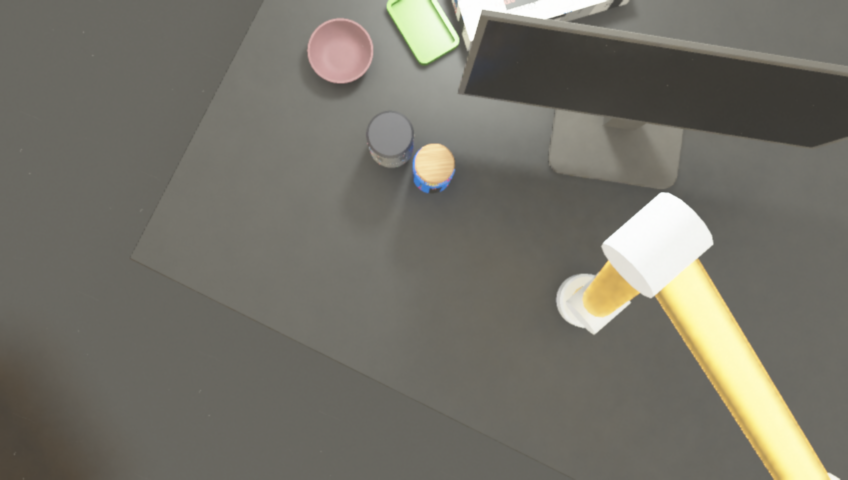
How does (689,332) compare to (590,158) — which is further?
(590,158)

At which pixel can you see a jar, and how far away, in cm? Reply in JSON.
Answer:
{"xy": [433, 168], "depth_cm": 109.0}

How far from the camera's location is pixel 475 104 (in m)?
1.224

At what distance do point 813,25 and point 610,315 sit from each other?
2.091ft

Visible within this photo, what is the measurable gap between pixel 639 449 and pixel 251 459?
40.91 inches

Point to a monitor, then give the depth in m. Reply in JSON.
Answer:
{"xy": [648, 94], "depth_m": 0.964}

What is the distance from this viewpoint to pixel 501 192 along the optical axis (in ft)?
4.000

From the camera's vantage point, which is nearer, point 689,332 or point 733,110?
point 689,332

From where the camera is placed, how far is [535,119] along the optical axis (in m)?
1.226

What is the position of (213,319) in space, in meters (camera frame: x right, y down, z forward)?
(-0.539, 0.203, 1.851)

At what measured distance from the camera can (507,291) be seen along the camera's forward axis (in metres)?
1.213

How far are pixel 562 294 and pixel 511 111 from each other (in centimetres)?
31.9

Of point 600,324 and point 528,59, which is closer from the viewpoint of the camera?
point 528,59

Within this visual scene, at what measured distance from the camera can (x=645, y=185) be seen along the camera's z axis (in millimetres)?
1216

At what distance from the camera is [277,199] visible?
3.968ft

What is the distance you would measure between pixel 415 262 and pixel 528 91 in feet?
1.135

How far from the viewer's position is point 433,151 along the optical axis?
3.579 ft

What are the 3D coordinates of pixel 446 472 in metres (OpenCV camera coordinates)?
(0.058, 0.594, 1.851)

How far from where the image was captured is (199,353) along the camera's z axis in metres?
1.847
